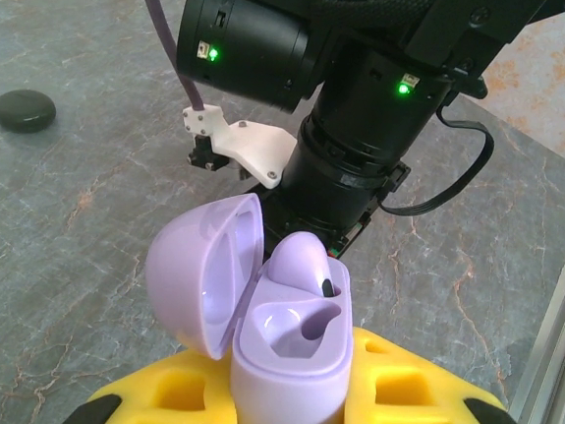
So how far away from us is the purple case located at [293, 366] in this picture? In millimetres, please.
58

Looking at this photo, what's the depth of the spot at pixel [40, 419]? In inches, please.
8.8

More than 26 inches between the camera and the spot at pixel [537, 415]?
No

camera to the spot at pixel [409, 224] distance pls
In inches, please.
15.7

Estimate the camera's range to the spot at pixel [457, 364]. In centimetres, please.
31.0

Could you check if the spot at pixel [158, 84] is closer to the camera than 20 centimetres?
No

